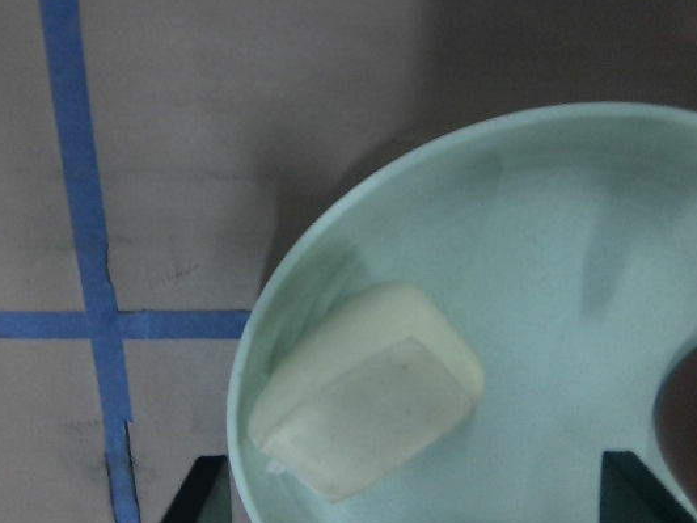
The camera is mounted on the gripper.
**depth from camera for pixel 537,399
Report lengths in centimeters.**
About 21 cm.

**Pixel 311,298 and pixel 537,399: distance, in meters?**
About 0.09 m.

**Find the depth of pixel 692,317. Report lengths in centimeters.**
About 19 cm.

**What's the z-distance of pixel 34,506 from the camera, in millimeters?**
About 226 mm.

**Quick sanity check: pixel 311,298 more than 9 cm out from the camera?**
Yes.

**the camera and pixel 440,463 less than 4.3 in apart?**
No.

